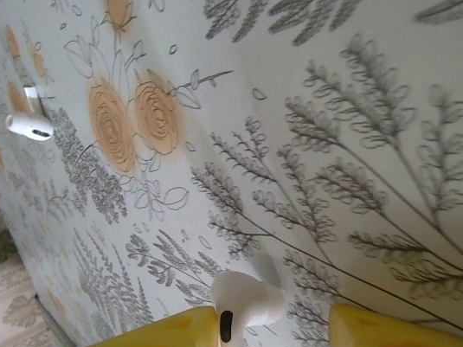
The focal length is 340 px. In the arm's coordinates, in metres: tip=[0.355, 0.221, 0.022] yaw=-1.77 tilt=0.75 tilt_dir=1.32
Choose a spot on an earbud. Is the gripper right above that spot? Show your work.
Earbud: at (244, 305)
Where the gripper would land: (300, 301)
Offset right in the picture ≈ -0.009 m
Offset up in the picture ≈ 0.003 m
Picture right, in the arm's axes = (cos(yaw), sin(yaw)) = (cos(-1.77), sin(-1.77)) = (-0.198, -0.980)
Picture up, in the arm's axes = (-sin(yaw), cos(yaw)) = (0.980, -0.198)
Move = offset right × picture right + offset up × picture up = -0.009 × (-0.198, -0.980) + 0.003 × (0.980, -0.198) = (0.005, 0.008) m
Goal = tip + move = (0.355, 0.221) + (0.005, 0.008) = (0.360, 0.229) m
Length of the move = √(0.005² + 0.008²) = 0.009 m
Lined up (within 0.02 m)? 0.009 < 0.02, so yes
